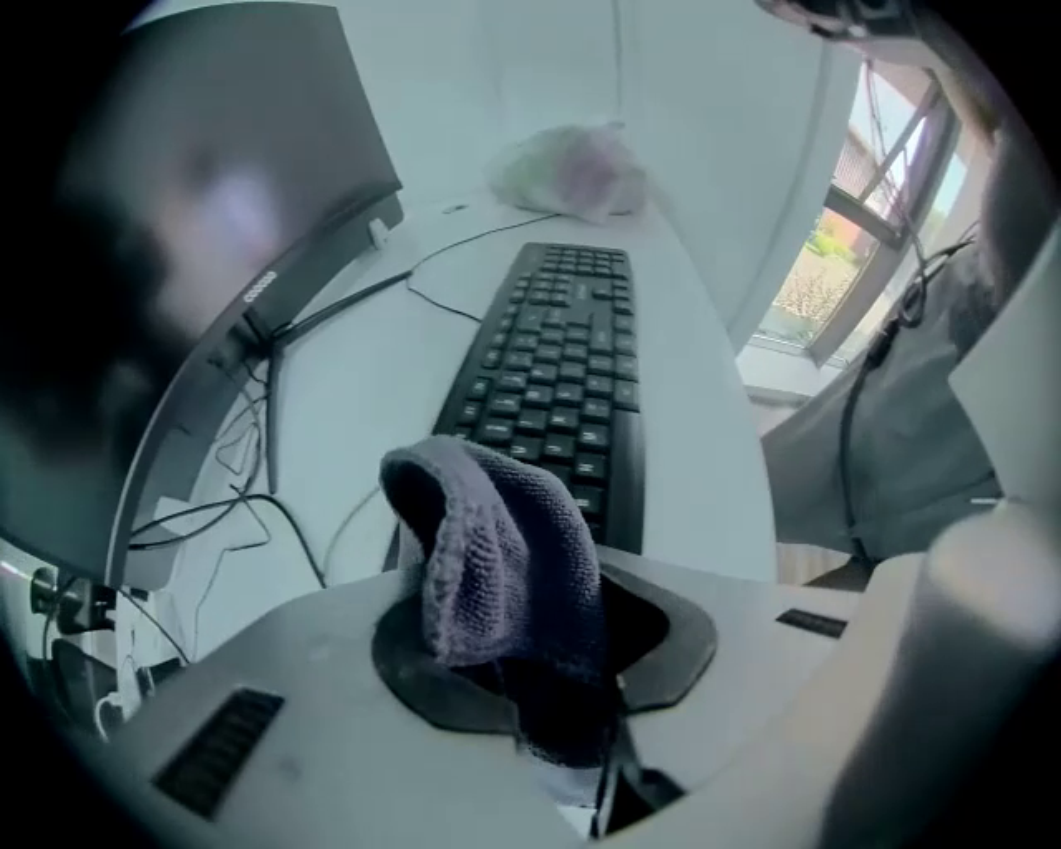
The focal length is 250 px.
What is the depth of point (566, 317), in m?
0.193
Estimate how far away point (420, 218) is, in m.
0.486
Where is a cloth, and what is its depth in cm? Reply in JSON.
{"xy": [503, 544], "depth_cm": 7.2}
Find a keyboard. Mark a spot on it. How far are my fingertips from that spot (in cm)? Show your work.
Where the fingertips would meet: pixel (551, 538), depth ≈ 11.0 cm
Keyboard: pixel (542, 390), depth ≈ 15.7 cm
Forward = object depth − fingertip depth = 15.7 − 11.0 = 4.7 cm
Right of the fingertips ≈ -0.3 cm
Down from the fingertips ≈ -7.4 cm
Total distance = √(forward² + right² + down²) = √(4.7² + (-0.3)² + (-7.4)²) = 8.8 cm
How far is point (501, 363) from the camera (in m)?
0.172
